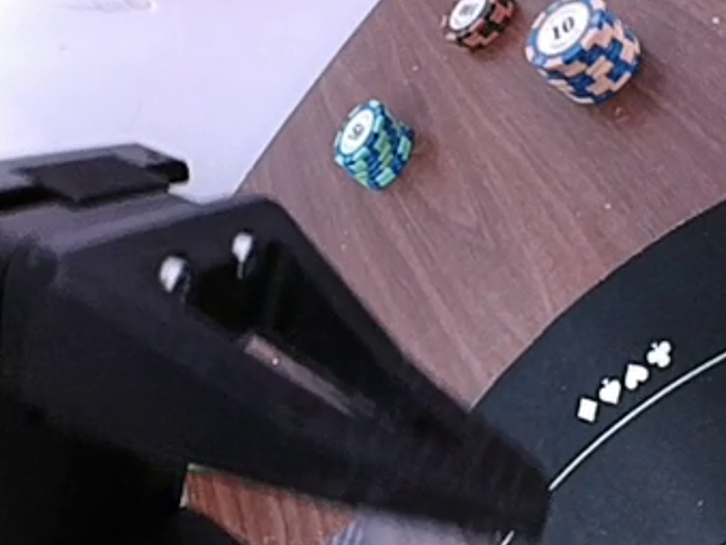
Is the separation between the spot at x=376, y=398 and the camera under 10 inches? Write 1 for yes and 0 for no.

1

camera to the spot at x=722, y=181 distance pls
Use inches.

9.0 inches

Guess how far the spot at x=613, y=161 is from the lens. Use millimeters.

273 millimeters

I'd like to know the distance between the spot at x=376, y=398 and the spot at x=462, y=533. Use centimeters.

3.0 centimeters

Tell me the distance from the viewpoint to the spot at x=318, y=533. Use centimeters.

33.6 centimeters

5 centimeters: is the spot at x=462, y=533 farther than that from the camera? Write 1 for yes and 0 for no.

1

